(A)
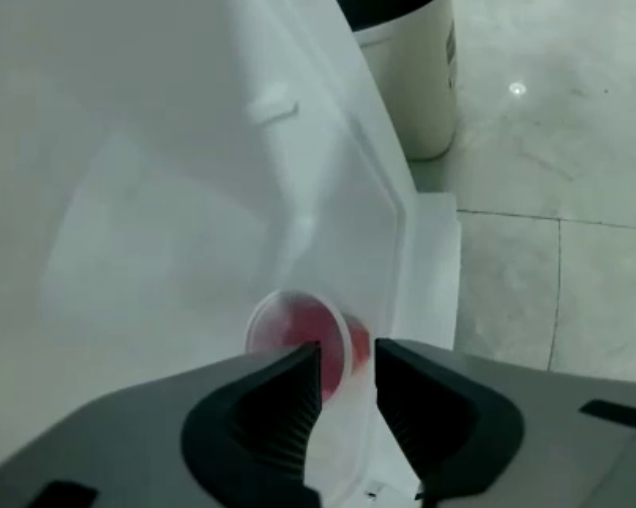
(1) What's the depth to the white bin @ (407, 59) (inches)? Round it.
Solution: 6 inches.
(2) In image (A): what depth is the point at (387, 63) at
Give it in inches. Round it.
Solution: 6 inches.
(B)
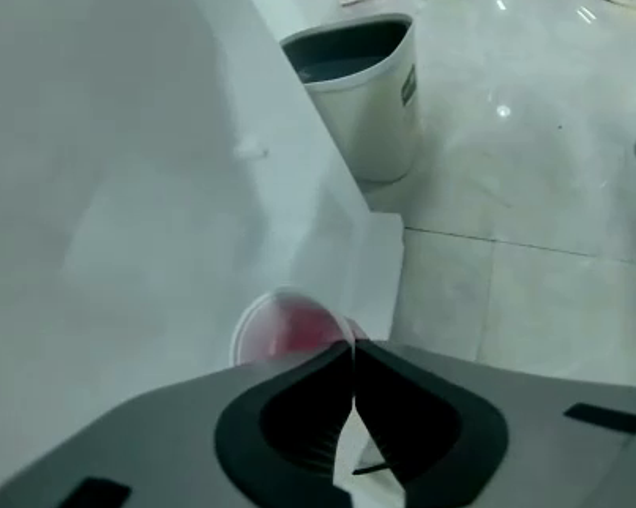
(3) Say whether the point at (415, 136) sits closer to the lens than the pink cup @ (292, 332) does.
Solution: No.
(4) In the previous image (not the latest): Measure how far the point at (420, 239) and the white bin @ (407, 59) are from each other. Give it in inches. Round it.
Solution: 7 inches.
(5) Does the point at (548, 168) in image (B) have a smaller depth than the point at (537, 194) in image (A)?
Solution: No.
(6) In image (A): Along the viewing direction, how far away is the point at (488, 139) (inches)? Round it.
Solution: 10 inches.
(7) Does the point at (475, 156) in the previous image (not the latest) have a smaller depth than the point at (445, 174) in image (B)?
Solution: Yes.
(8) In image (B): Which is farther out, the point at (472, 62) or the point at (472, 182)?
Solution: The point at (472, 62).
